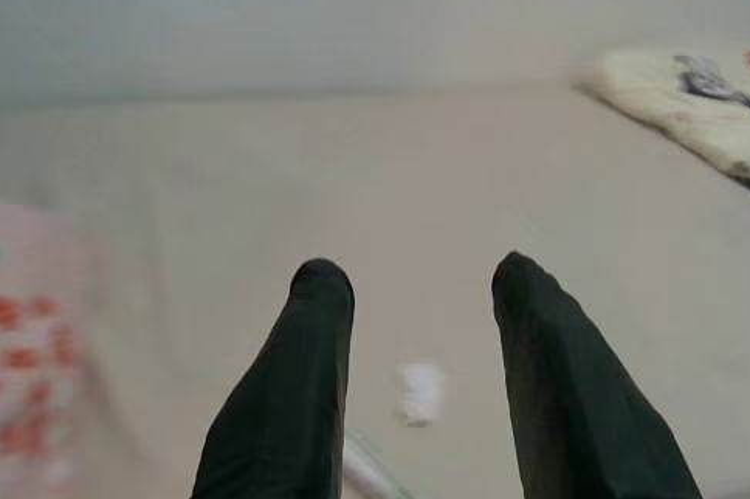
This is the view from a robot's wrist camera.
| the small white scrap at <423, 380> physical width | 1.5 in |
| which farther the small white scrap at <423, 380> or the long white wrapper at <364, 470> | the small white scrap |
